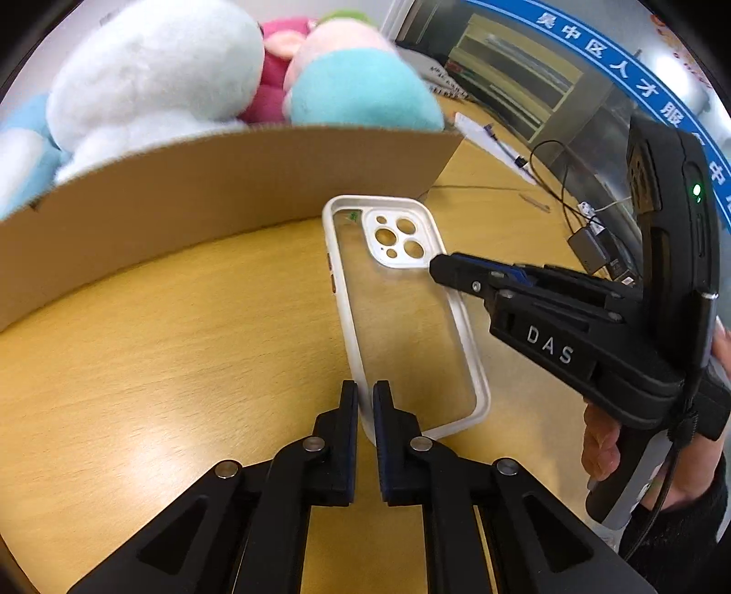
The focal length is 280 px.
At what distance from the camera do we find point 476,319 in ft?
0.655

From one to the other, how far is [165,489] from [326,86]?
0.794 ft

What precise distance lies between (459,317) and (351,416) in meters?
0.117

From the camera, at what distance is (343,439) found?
0.082 metres

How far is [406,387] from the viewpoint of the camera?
15.8 cm

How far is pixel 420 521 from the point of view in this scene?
12.2 cm

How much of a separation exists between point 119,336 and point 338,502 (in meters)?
0.145

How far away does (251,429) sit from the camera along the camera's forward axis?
4.82 inches

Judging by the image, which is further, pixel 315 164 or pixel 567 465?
pixel 567 465

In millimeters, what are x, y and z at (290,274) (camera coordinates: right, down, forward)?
(-43, -25, 167)

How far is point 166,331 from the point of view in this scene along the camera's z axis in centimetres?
12.7

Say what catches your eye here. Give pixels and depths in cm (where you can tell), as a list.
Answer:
- adapter (589, 247): 31.0 cm
- cardboard box (205, 220): 13.6 cm
- clear phone case (401, 329)

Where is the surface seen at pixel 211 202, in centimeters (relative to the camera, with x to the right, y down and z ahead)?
(-7.9, -6.0, 12.6)

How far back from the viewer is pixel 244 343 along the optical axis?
0.460 ft

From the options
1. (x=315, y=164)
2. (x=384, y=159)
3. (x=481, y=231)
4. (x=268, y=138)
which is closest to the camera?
(x=268, y=138)

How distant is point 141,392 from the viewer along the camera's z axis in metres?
0.109

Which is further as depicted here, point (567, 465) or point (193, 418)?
point (567, 465)

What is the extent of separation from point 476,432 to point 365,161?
0.184 m
